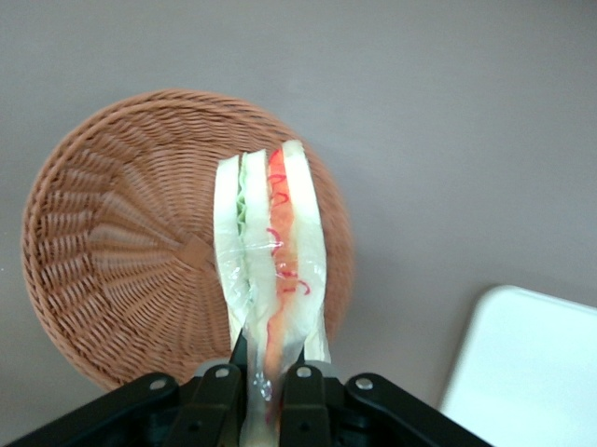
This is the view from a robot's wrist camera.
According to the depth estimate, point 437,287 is 378 mm from the camera.
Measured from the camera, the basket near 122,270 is 361 mm away.
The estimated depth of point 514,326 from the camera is 381 mm.
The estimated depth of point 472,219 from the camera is 369 mm.
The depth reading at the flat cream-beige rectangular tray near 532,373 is 387 mm.
